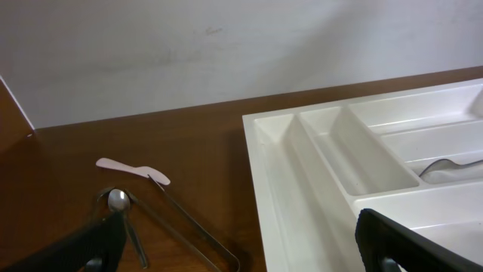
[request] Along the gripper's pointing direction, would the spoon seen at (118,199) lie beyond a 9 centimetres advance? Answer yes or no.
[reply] Yes
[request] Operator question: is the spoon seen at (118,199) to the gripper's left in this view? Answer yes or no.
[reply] Yes
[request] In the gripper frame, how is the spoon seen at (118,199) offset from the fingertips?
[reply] Left: 17.5 centimetres / down: 15.8 centimetres / forward: 19.8 centimetres
